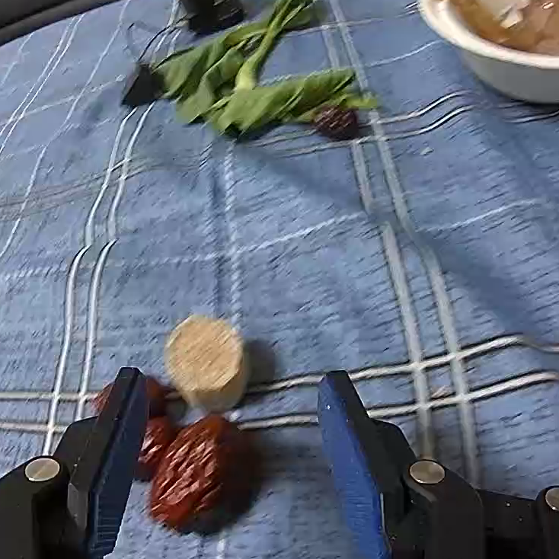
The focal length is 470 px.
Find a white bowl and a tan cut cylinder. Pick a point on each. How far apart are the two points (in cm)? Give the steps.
White bowl: at (543, 78), depth ≈ 19.2 cm
Tan cut cylinder: at (205, 350), depth ≈ 16.7 cm
Difference in the image plane ≈ 21.5 cm
Depth difference = 19.2 - 16.7 = 2.5 cm
Distance = √(difference in the image plane² + depth difference²) = √(21.5² + 2.5²) = 21.6 cm
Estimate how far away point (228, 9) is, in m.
0.381
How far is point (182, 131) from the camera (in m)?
0.294
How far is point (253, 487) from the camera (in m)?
0.148
